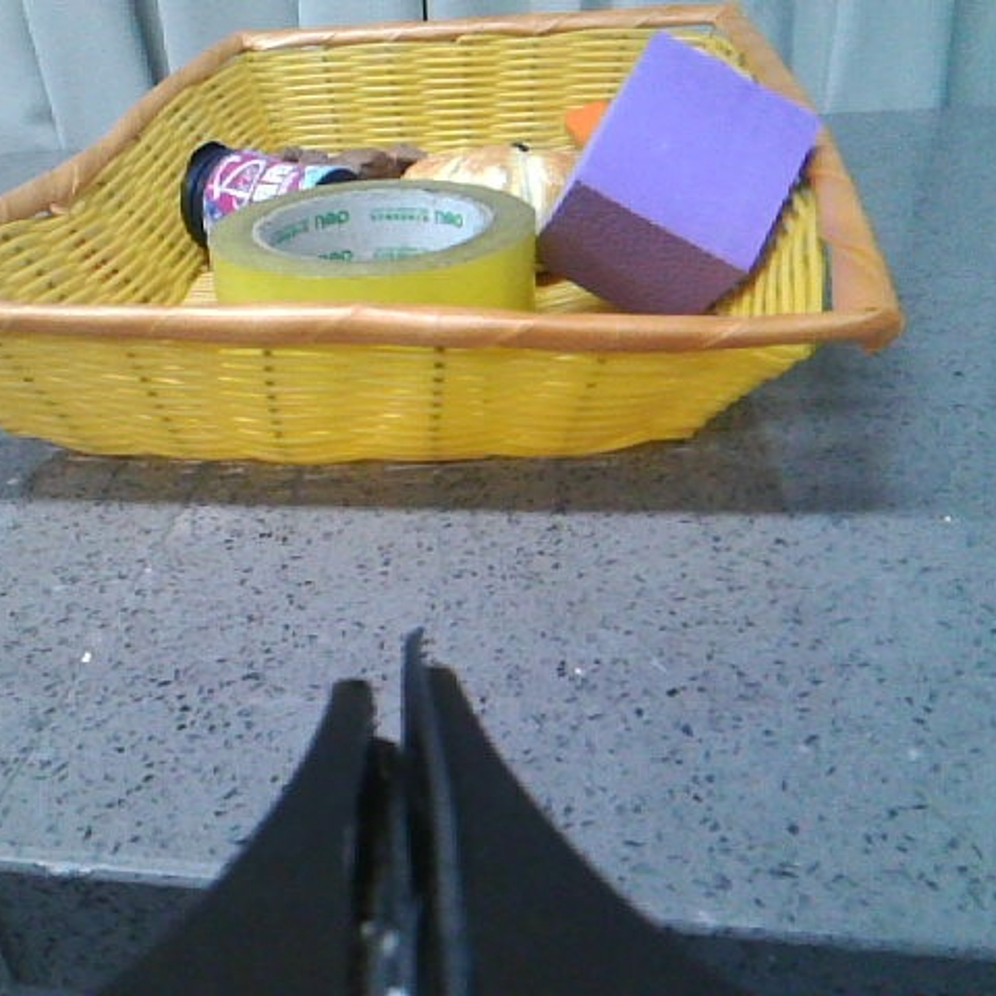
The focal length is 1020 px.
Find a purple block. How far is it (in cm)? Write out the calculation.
Location: (675, 175)
Edge pixels: (589, 141), (771, 236)
Apparent size = √((771 - 589)² + (236 - 141)²) = 205 px
Actual size ≈ 6.2 cm
Depth = focal length × actual size / apparent size = 1020 × 6.2 / 205 = 30.8 cm
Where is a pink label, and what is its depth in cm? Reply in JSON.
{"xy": [264, 175], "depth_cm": 44.2}
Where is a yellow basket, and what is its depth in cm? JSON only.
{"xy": [345, 382], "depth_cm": 28.2}
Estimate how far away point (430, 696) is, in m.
0.105
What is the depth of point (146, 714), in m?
0.228
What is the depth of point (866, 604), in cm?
24.1
